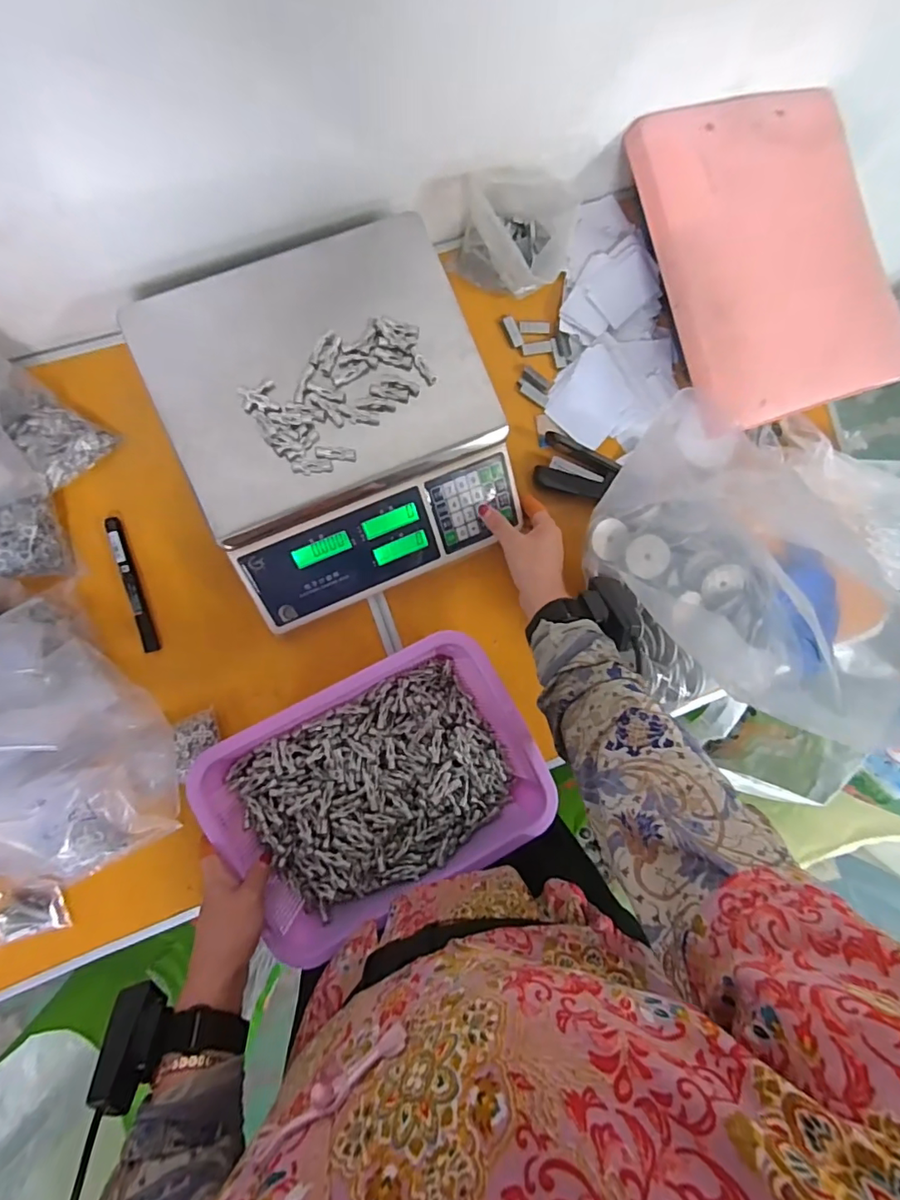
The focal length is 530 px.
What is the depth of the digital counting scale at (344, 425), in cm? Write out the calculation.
Edges: (265, 258), (401, 583)
Real size across the view ≈ 34.0 cm
Size in the image = √((401 - 265)² + (583 - 258)²) = 352 px
Depth = focal length × real size / size in the image = 530 × 34.0 / 352 = 51.2 cm
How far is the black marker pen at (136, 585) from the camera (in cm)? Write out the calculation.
Edges: (110, 517), (155, 653)
Real size across the view ≈ 14.5 cm
Size in the image = √((155 - 110)² + (653 - 517)²) = 143 px
Depth = focal length × real size / size in the image = 530 × 14.5 / 143 = 53.7 cm
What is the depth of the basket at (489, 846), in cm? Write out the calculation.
Edges: (230, 867), (515, 705)
Real size across the view ≈ 32.7 cm
Size in the image = √((515 - 230)² + (867 - 705)²) = 328 px
Depth = focal length × real size / size in the image = 530 × 32.7 / 328 = 52.8 cm
